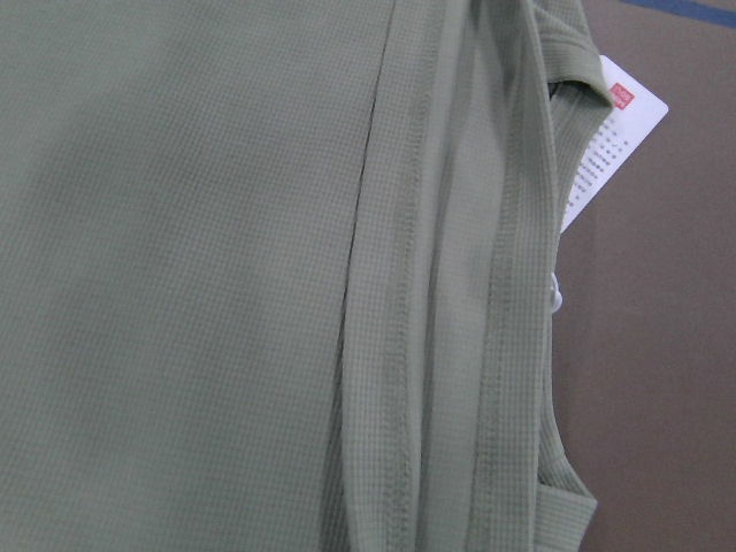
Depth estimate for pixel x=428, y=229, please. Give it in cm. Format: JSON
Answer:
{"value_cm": 20.5}
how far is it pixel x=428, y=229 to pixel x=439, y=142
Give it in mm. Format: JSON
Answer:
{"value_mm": 39}
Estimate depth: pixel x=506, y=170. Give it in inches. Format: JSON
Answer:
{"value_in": 8.5}
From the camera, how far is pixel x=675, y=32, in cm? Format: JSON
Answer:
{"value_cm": 25.6}
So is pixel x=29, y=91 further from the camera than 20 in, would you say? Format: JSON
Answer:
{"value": false}
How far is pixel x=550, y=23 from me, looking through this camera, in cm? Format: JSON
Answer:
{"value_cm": 23.5}
